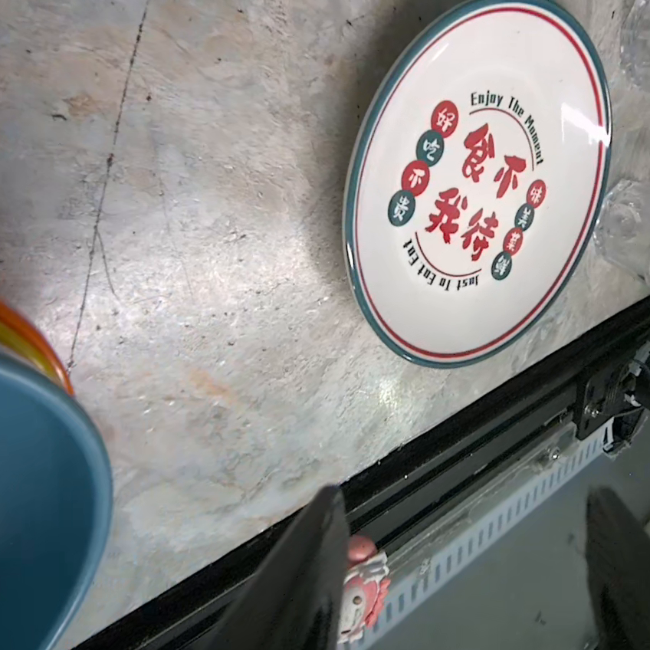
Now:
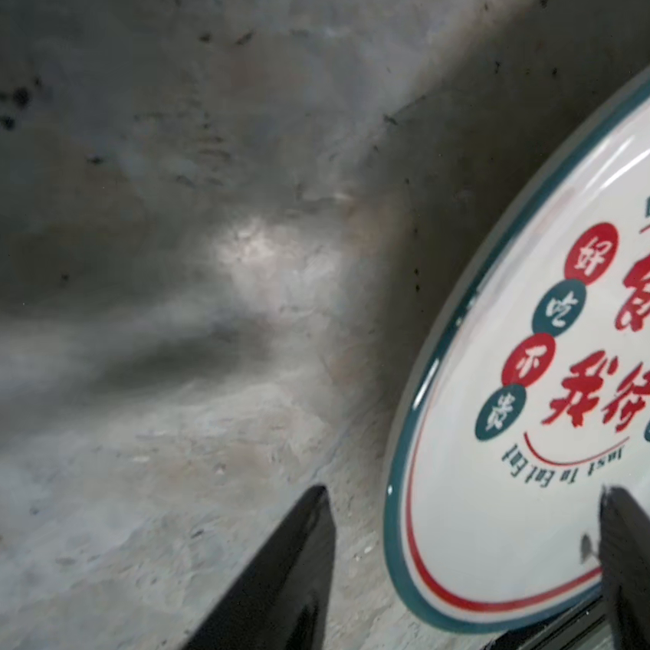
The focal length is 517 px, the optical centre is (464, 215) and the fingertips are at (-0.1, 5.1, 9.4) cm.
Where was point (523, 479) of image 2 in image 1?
[416, 271]
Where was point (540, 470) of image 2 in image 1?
[427, 269]
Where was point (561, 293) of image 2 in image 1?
[430, 138]
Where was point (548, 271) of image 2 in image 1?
[420, 117]
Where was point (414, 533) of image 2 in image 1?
[362, 271]
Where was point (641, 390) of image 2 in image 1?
[485, 231]
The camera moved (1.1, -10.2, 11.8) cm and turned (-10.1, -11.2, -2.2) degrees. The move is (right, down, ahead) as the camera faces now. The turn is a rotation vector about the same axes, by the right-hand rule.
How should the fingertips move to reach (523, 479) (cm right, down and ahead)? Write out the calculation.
In image 1: (416, 271)
Lens distortion: small
Without the rotation = (416, 271) rotated by (10.1, 11.2, 2.2) degrees = (517, 179)
Shift in y = 179 - 479 = -300 px
Pixels from centre = 179 - 215 = -36 px
Depth = (focal length · move down - pixels from centre · move ahead) / shift = (517 · (-10.2) - (-36) · 11.8) / (-300) = (-5273.4 - (-424.8)) / (-300) = -4848.6 / (-300) = 16.2 cm
Right of the camera ≈ 1.8 cm
Down from the camera ≈ 7.7 cm
Offset = (right, down, depth) - fingertips = (1.8, 7.7, 16.2) - (-0.1, 5.1, 9.4) = (1.9, 2.6, 6.8) cm
Would the fingertips close on that exact spot? no
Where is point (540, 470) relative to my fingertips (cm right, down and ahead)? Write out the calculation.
In image 1: (427, 269)
Lens distortion: small
Without the rotation = (427, 269) rotated by (10.1, 11.2, 2.2) degrees = (528, 178)
Shift in y = 178 - 470 = -292 px
Pixels from centre = 178 - 215 = -37 px
Depth = (focal length · move down - pixels from centre · move ahead) / shift = (517 · (-10.2) - (-37) · 11.8) / (-292) = (-5273.4 - (-436.6)) / (-292) = -4836.8 / (-292) = 16.6 cm
Right of the camera ≈ 2.4 cm
Down from the camera ≈ 7.6 cm
Offset = (right, down, depth) - fingertips = (2.4, 7.6, 16.6) - (-0.1, 5.1, 9.4) = (2.5, 2.5, 7.2) cm
Would the fingertips close on that exact spot? no
